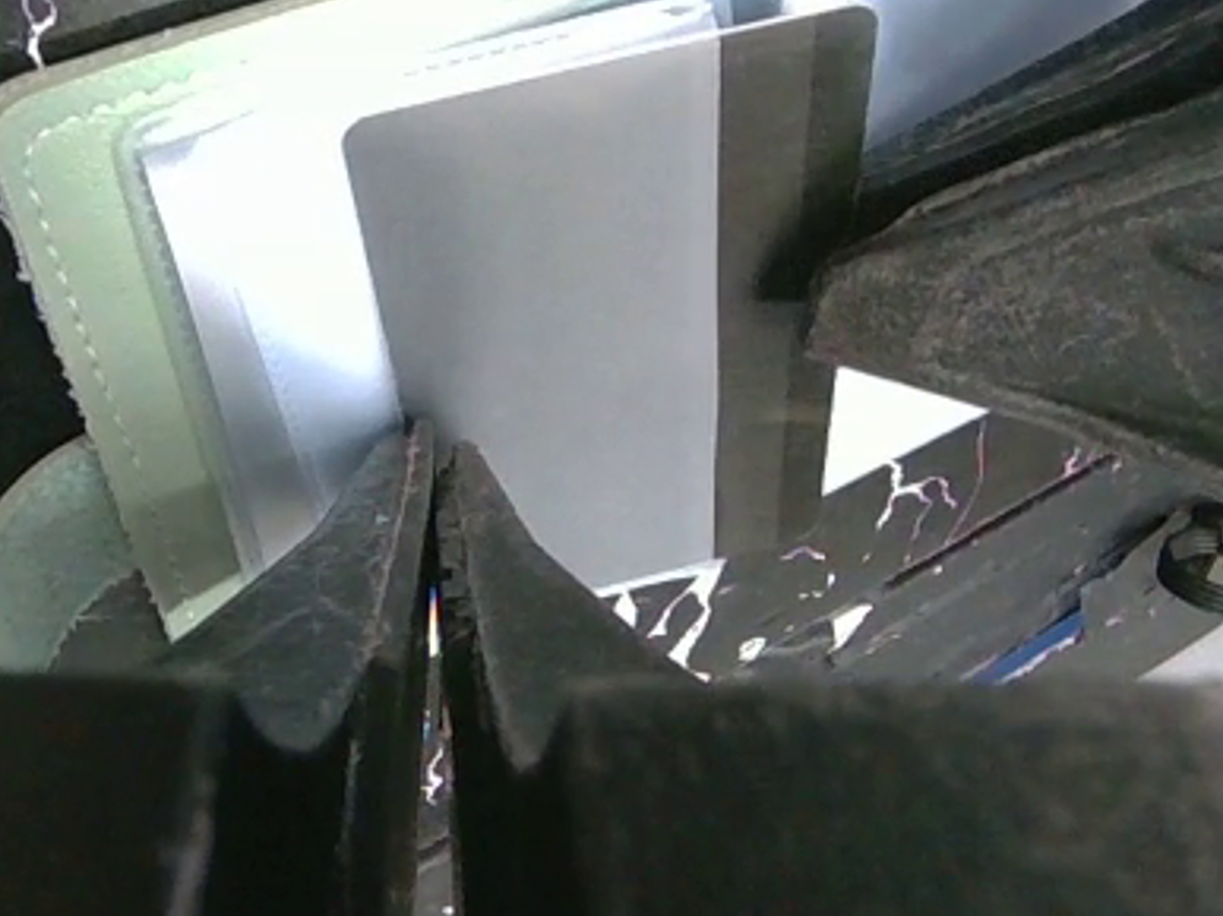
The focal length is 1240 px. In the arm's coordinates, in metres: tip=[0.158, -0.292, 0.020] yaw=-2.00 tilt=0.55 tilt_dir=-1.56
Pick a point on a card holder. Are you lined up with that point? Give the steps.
Card holder: at (74, 216)
Spot straight below the gripper: (408, 431)
Gap right in the picture ≈ -0.035 m
Gap up in the picture ≈ 0.045 m
Picture right, in the arm's axes = (cos(yaw), sin(yaw)) = (cos(-2.00), sin(-2.00)) = (-0.416, -0.909)
Picture up, in the arm's axes = (-sin(yaw), cos(yaw)) = (0.909, -0.416)
Move = gap right × picture right + gap up × picture up = -0.035 × (-0.416, -0.909) + 0.045 × (0.909, -0.416) = (0.055, 0.013) m
Goal = tip + move = (0.158, -0.292) + (0.055, 0.013) = (0.213, -0.279) m
Distance to move = √(0.055² + 0.013²) = 0.057 m
Lined up (within 0.02 m)? 0.057 ≥ 0.02, so no
